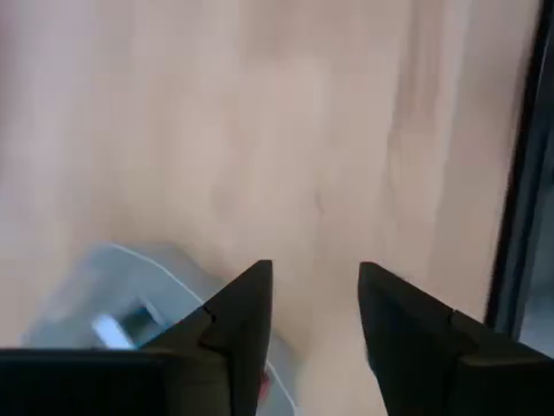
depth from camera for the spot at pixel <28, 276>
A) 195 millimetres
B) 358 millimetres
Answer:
B
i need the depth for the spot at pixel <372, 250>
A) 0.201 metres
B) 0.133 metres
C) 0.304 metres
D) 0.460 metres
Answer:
C
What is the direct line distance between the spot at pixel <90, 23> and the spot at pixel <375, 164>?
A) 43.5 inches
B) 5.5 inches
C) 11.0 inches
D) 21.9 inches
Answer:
C
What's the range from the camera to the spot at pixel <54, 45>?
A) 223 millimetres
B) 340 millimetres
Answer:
B
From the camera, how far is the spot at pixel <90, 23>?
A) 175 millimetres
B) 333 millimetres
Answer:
B
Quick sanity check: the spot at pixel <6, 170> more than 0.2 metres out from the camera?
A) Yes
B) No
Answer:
A
